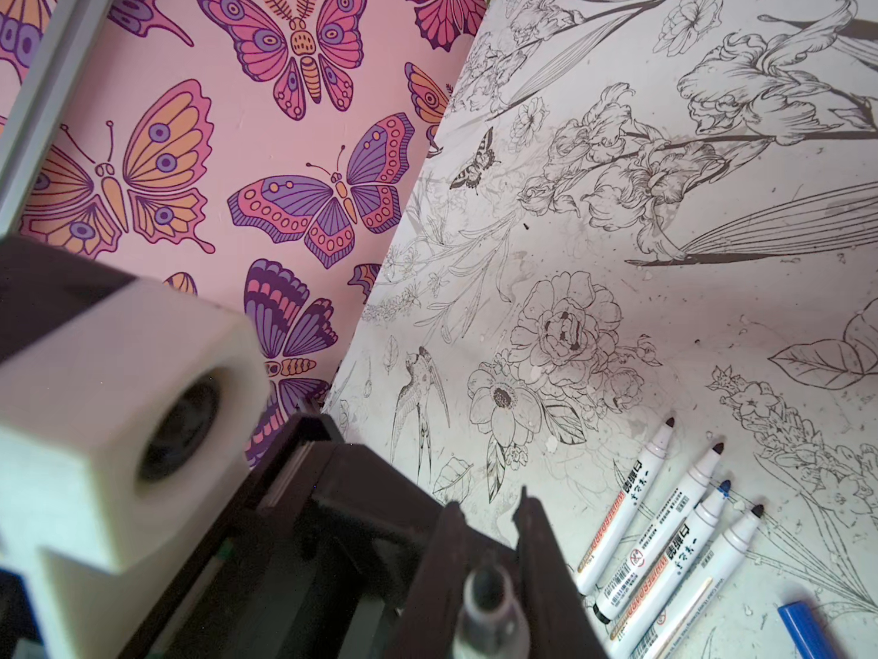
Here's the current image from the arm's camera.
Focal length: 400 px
Query: If the image were flipped only top to bottom, which side of the white pen at pixel column 647, row 466 would the blue cap at pixel column 804, row 628 be on, left or right?
(A) right
(B) left
Result: (A) right
Query: If this photo were flipped horizontally, which side of the white pen at pixel column 647, row 466 would the blue cap at pixel column 804, row 628 appear on, left or right?
(A) left
(B) right
Result: (A) left
Query: In a Cartesian frame with y pointing up over the image, would subtracting the y of the white pen at pixel column 647, row 466 from the y of the blue cap at pixel column 804, row 628 give a negative or positive number?
(A) negative
(B) positive
Result: (A) negative
